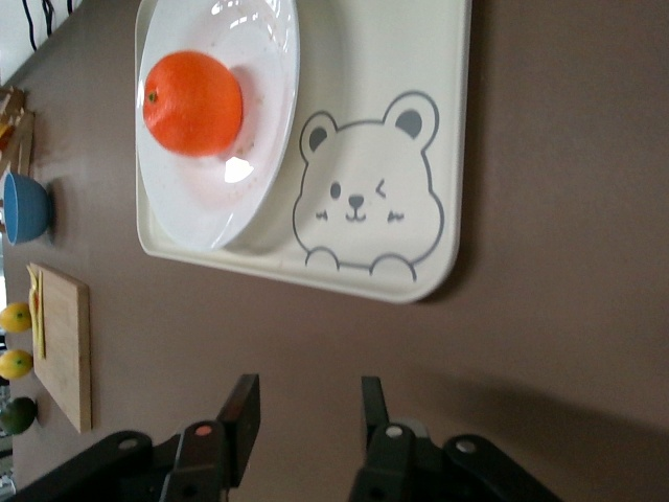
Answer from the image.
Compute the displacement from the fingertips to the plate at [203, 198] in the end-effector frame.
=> Left: 109 mm / up: 85 mm / forward: 215 mm.
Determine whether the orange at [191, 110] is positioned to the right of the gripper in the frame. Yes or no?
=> No.
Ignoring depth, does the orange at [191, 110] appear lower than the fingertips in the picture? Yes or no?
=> No.
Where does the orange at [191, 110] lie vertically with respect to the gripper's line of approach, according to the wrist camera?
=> Up: 144 mm.
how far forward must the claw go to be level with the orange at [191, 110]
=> 134 mm.
